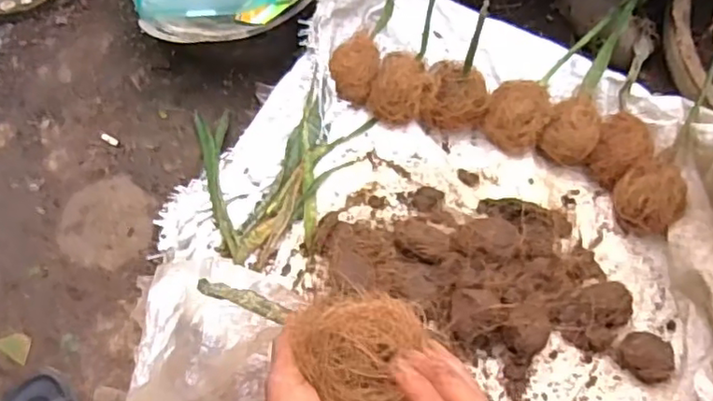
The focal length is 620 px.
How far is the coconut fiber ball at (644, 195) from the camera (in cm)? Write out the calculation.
Edge pixels: (654, 157), (654, 234)
Physical size ~ 10.1 cm
Size in the image = 234 - 157 = 77 px
Depth = focal length * physical size / size in the image = 620 * 10.1 / 77 = 81.3 cm
